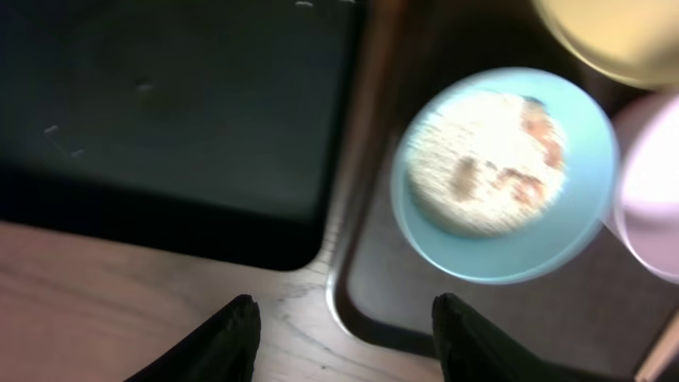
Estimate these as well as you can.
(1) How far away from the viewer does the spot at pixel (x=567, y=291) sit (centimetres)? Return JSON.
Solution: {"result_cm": 25.7}
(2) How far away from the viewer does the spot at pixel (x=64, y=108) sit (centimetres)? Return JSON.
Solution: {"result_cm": 22.4}
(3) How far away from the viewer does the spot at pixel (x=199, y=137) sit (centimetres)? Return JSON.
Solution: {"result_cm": 22.8}
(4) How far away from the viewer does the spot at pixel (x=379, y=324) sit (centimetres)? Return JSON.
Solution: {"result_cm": 26.8}
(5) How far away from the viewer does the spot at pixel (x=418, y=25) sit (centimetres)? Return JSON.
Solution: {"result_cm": 20.7}
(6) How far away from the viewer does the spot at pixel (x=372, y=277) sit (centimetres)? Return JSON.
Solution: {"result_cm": 25.6}
